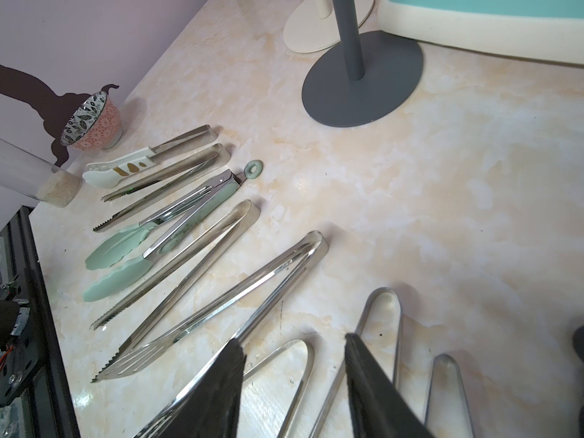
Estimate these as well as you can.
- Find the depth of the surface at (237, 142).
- 33.4cm
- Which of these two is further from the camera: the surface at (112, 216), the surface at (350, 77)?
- the surface at (112, 216)
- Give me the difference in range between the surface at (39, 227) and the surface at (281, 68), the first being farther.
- 11.9cm
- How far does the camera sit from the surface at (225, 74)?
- 41.5cm
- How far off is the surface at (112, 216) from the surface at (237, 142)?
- 22.2cm
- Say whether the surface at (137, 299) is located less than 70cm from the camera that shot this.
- yep
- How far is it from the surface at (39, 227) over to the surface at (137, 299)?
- 35.9cm
